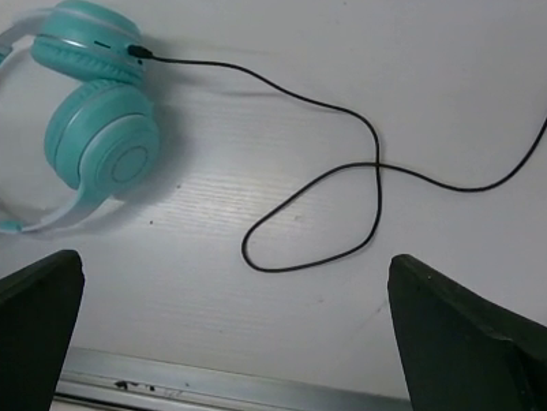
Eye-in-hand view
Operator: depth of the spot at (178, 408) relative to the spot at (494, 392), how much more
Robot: roughly 32.0 centimetres
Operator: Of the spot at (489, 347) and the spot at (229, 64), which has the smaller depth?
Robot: the spot at (489, 347)
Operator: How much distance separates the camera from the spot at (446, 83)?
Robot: roughly 38.7 centimetres
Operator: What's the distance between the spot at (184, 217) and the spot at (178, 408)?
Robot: roughly 14.6 centimetres
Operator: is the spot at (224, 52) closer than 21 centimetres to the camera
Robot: no
